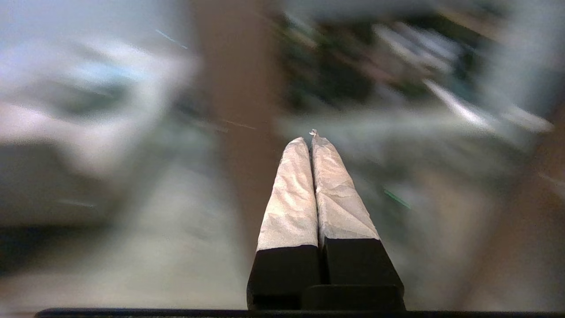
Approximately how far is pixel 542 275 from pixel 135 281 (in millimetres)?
1981

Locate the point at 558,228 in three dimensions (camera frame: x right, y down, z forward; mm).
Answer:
(1393, 339, 1421)

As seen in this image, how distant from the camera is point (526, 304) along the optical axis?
1156mm

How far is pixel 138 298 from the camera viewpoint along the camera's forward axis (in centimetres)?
146.6

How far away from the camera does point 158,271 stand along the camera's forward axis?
1469mm

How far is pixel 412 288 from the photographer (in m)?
1.211

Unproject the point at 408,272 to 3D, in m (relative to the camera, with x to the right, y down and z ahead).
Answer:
(0.560, 0.489, 1.247)

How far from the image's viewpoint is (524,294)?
1201 millimetres

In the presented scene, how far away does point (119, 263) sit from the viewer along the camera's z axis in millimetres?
1657

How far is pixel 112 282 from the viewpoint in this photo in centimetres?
156.5

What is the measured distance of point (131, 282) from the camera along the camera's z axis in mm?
1556

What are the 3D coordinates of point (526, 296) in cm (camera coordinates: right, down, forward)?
(103.9, 57.3, 119.4)

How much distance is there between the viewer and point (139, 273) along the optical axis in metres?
1.551
